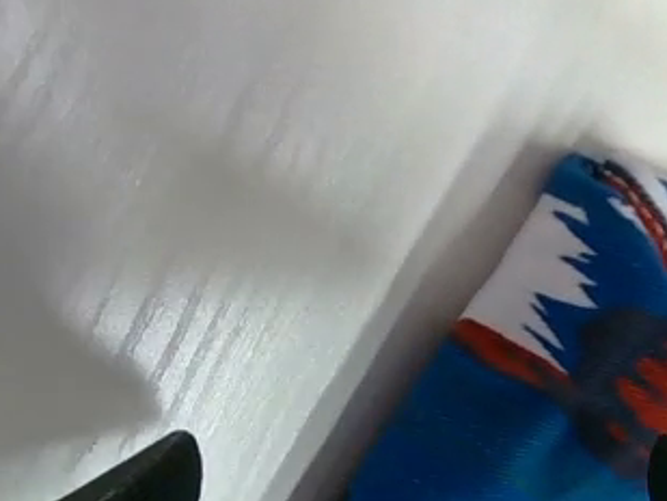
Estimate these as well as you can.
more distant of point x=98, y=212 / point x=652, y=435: Point x=652, y=435
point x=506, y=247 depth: 188 millimeters
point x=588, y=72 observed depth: 184 millimeters
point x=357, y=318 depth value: 174 millimeters
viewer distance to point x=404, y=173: 168 millimeters
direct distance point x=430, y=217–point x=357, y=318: 26 millimeters
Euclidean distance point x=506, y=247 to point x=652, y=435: 52 millimeters
